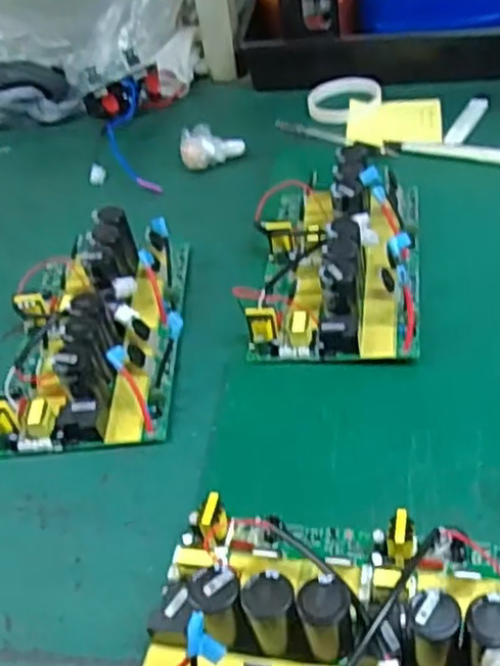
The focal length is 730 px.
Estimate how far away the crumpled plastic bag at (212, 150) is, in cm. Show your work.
Edge pixels: (179, 147), (246, 147)
True span ~ 7.4 cm
Apparent span = 246 - 179 = 67 px
Depth = focal length * true span / apparent span = 730 * 7.4 / 67 = 80.6 cm
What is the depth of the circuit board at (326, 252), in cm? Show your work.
Edge pixels: (343, 146), (343, 362)
True span ~ 19.0 cm
Apparent span = 362 - 146 = 216 px
Depth = focal length * true span / apparent span = 730 * 19.0 / 216 = 64.2 cm
